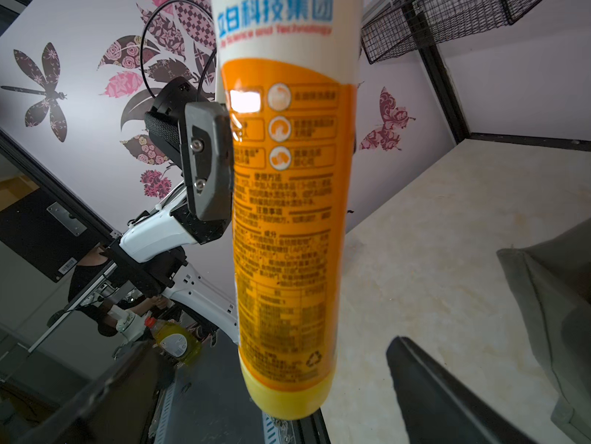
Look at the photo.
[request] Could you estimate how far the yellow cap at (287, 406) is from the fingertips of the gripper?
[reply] I'd put it at 27 mm.
